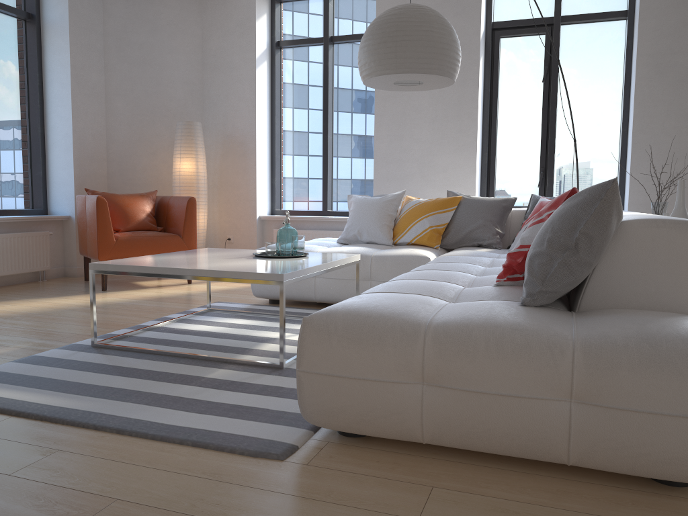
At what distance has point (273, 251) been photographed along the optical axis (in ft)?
11.1

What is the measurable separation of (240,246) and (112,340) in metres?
3.34

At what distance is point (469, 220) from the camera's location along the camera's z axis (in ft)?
14.6

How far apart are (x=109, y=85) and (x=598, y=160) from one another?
16.0 ft

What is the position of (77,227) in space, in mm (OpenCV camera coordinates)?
(-2587, -297, 5785)

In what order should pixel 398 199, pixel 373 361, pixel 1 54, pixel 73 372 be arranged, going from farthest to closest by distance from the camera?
pixel 1 54, pixel 398 199, pixel 73 372, pixel 373 361

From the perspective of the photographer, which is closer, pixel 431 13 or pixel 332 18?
pixel 431 13

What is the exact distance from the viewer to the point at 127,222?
17.3ft

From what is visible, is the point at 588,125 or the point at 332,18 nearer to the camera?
the point at 588,125

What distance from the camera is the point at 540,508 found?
1514 mm

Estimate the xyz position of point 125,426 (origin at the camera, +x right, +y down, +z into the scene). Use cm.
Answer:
(-73, 57, 200)

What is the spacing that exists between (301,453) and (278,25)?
5.70m

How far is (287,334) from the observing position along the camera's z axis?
3.39 m

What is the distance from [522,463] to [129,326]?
8.57ft

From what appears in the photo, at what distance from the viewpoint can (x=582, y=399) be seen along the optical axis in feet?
5.32

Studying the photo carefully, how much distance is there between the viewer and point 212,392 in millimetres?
2364

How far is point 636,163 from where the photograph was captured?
5.09 m

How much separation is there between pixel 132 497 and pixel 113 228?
13.4 ft

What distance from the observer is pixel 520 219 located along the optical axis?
15.0 ft

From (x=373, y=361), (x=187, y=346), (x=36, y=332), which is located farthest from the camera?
(x=36, y=332)

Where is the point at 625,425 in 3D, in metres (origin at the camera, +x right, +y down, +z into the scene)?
(0.75, 0.44, 1.58)

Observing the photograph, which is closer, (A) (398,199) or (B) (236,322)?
(B) (236,322)

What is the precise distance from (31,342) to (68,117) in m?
3.20
